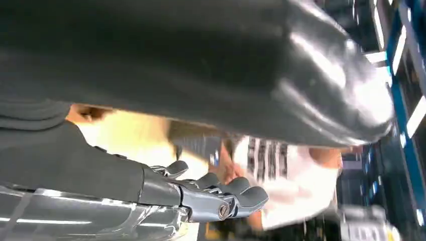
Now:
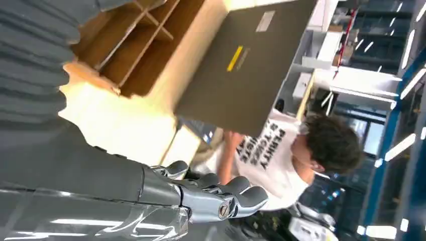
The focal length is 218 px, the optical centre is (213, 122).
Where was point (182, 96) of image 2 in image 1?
[172, 121]
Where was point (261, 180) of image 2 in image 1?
[288, 189]
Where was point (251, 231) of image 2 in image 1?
out of view
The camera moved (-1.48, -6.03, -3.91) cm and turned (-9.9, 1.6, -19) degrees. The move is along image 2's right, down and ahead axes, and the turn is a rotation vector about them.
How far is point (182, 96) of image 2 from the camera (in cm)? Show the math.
Match in image 1: (172, 121)
Lens distortion: small
Corrected for the turn = (172, 121) rotated by (9.9, -1.6, 19) degrees = (174, 69)
Parallax in y = 69 - 96 = -27 px
Pixels from centre = 69 - 122 = -53 px
Depth = (focal length * move down - pixels from centre * move ahead) / parallax = (218 * (-6.03) - (-53) * (-3.91)) / (-27) = (-1314.54 - 207.23) / (-27) = -1521.77 / (-27) = 56.4 cm
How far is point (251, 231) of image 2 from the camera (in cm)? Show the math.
Match in image 1: out of view, so can't triangulate
Depth by eye ≈ 191.0 cm
